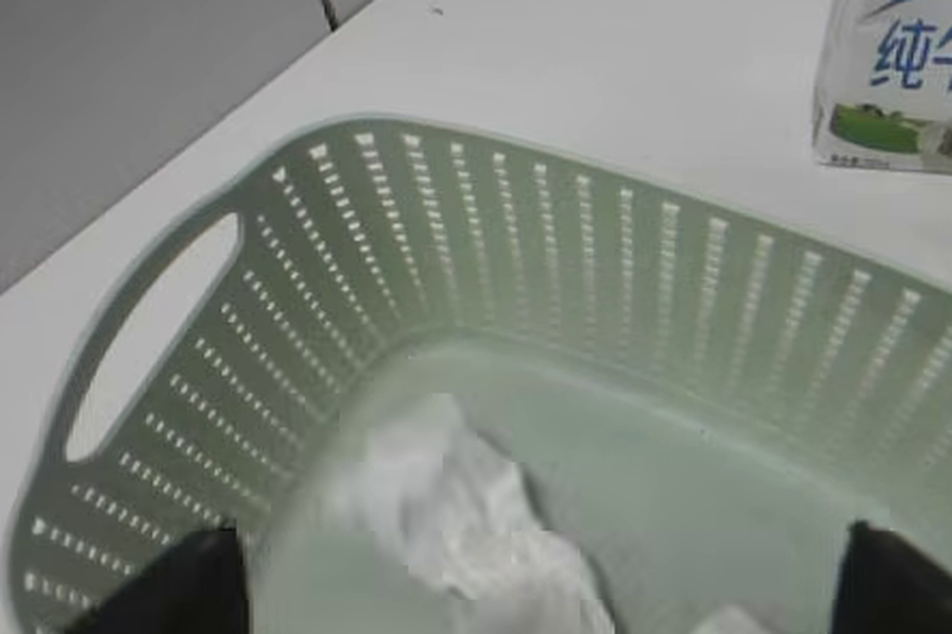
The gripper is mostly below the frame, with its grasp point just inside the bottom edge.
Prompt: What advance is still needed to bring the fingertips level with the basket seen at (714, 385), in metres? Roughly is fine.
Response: About 0.17 metres.

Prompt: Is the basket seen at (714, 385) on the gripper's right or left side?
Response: Right.

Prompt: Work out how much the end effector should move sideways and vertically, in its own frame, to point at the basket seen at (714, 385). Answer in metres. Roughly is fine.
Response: Right: 0.05 metres and down: 0.05 metres.

